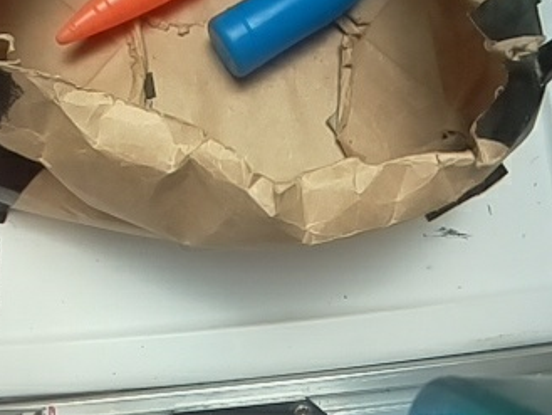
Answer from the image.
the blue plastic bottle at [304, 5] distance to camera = 11.4 in
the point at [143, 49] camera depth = 11.5 in
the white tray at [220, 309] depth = 11.4 in
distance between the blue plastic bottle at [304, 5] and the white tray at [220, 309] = 6.4 in
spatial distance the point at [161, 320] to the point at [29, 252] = 3.1 in
